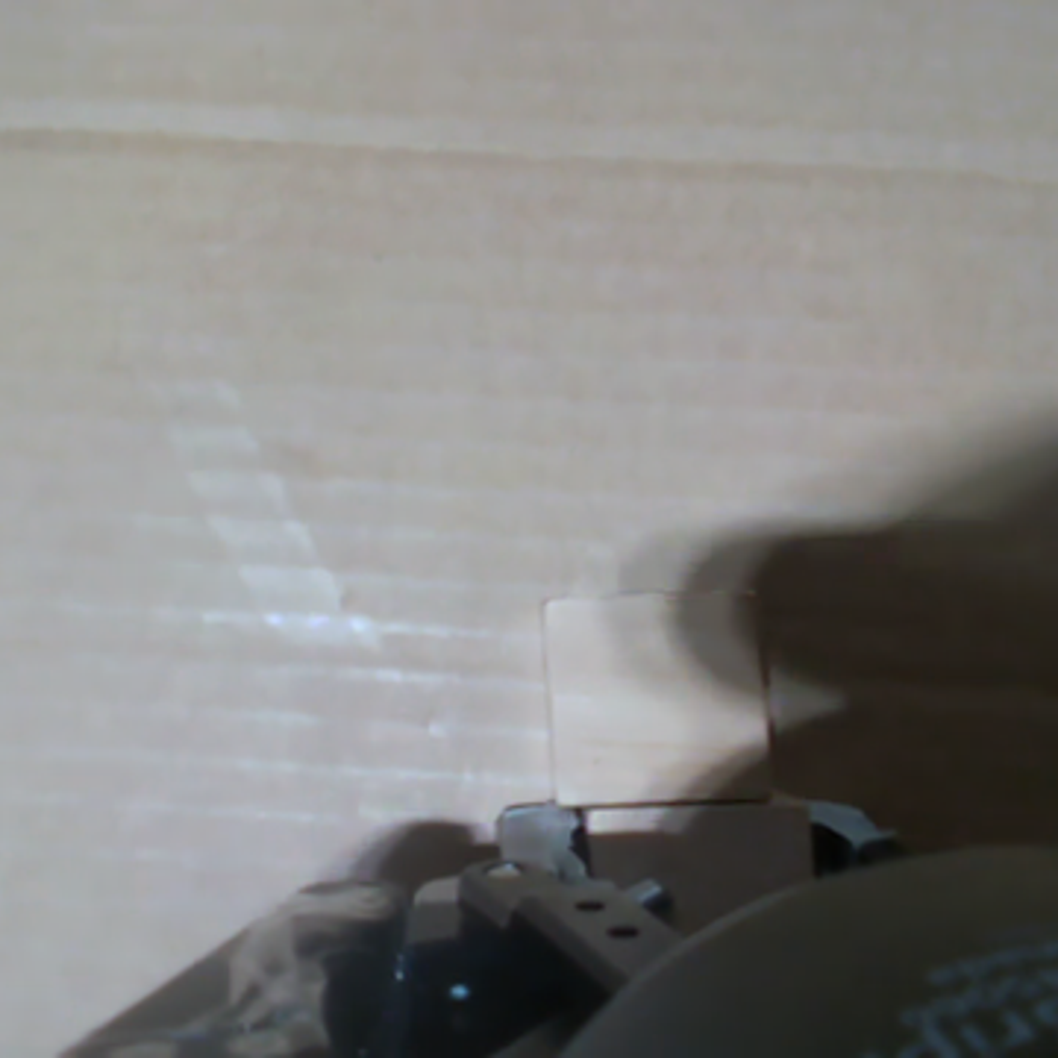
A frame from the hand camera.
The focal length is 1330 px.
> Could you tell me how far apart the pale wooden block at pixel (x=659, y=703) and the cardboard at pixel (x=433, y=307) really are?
7.8 centimeters
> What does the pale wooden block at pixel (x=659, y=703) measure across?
3.2 centimeters
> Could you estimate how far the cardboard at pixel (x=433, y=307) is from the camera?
22.9 centimeters
